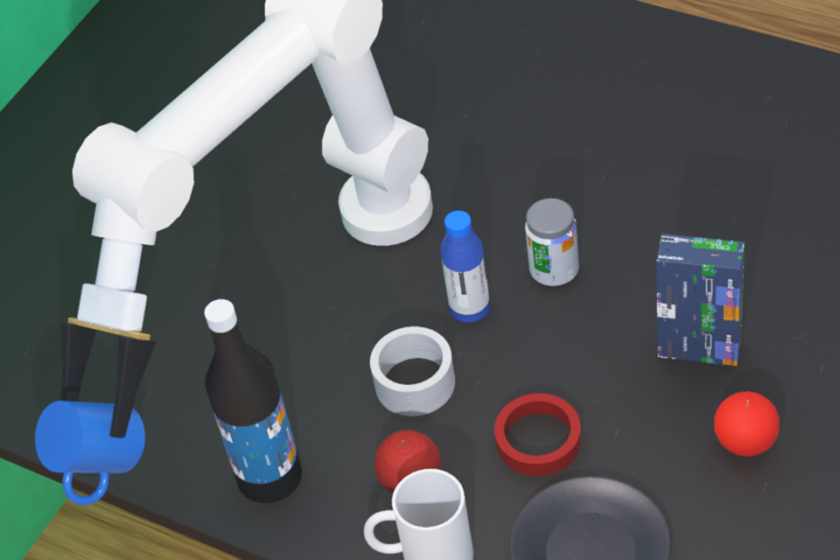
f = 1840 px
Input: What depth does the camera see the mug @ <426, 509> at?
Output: approximately 6.6ft
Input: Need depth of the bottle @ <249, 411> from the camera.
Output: approximately 6.4ft
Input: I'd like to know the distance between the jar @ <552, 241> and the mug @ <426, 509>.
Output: approximately 1.2ft
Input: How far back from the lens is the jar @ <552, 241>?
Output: approximately 7.2ft
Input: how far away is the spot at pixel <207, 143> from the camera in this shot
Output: approximately 6.6ft
